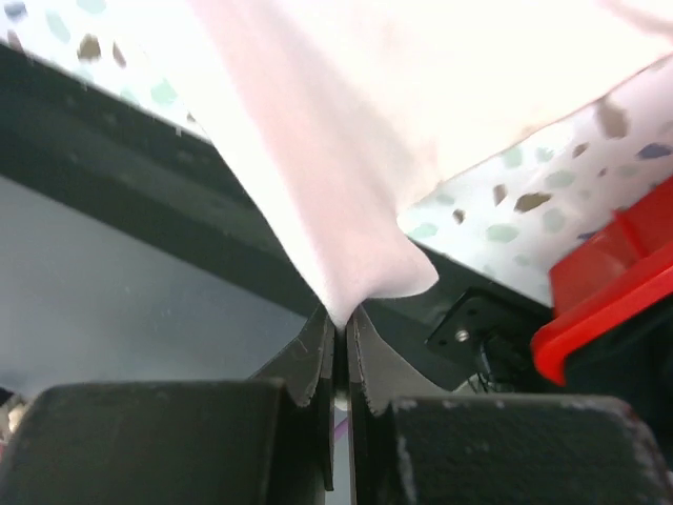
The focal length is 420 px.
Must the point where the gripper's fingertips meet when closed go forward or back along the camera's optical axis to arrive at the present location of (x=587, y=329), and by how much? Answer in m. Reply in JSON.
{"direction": "forward", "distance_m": 0.055}

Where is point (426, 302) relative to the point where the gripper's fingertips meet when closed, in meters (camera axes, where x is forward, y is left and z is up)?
(0.165, -0.063, -0.015)

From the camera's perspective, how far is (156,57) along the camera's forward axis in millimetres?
237

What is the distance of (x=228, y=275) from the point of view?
33.9 cm

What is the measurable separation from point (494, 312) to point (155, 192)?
0.869 ft

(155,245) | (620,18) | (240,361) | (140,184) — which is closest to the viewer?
(620,18)

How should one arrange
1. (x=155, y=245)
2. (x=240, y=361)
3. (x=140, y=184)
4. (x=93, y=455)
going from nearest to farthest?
(x=93, y=455)
(x=140, y=184)
(x=155, y=245)
(x=240, y=361)

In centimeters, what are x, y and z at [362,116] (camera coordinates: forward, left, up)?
(23.3, -1.0, 8.1)

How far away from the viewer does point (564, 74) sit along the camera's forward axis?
206 mm

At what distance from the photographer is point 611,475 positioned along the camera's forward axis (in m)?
0.029

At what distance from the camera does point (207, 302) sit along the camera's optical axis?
36.6cm

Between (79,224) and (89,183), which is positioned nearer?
(89,183)

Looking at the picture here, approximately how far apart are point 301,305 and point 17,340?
39.2 cm

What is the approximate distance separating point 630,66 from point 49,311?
1.746 ft

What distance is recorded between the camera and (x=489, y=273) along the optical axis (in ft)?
0.956

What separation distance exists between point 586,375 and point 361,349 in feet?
0.611

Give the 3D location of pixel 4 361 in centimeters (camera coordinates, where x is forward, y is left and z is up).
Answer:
(53.2, 44.2, -13.3)

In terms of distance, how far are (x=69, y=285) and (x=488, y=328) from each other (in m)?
0.387

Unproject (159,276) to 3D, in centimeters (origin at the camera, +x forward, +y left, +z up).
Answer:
(35.8, 16.1, -1.5)

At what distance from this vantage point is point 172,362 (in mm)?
437

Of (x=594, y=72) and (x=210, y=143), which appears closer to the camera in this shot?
(x=594, y=72)

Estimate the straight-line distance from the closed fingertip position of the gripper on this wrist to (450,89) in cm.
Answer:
14.1

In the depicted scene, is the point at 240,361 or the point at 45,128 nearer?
the point at 45,128

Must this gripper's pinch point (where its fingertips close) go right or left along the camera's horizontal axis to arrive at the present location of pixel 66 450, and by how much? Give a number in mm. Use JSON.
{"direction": "left", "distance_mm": 19}

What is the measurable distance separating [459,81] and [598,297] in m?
0.130

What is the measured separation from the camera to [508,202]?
0.256 metres

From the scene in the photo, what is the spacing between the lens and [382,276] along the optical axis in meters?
0.156
